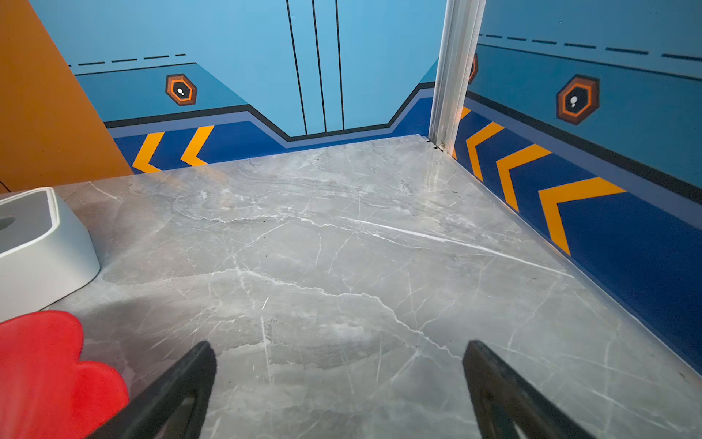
- What's the distance between the point at (349, 93) and the point at (503, 30) in cm?
- 23.8 centimeters
- does the point at (203, 179) exceed 70 centimeters in distance from the camera
Return a boolean.
- false
- Could you estimate how far the point at (503, 30) is from the camera in cm?
- 34.2 centimeters
- checking depth order, the point at (470, 69) or the point at (530, 116) nearer the camera?
- the point at (530, 116)
- Estimate the distance from the camera to the point at (485, 71). Give it in cm.
- 38.5 centimeters
- Need depth of the point at (57, 72) from the camera. Give it in cm.
- 35.4 centimeters
